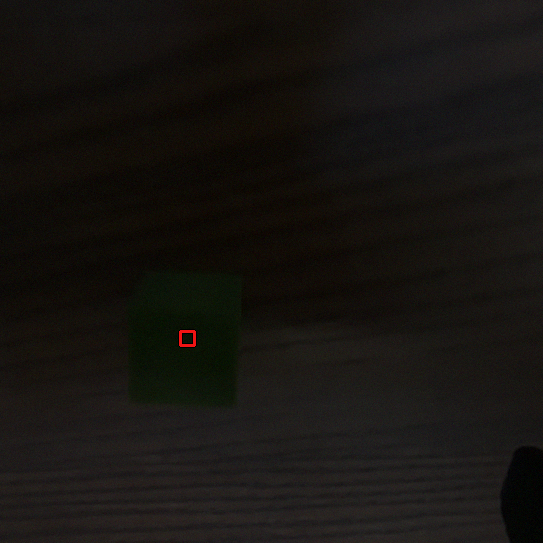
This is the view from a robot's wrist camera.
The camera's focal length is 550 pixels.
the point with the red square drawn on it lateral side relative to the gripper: left
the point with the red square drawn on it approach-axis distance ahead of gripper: 1.3 inches
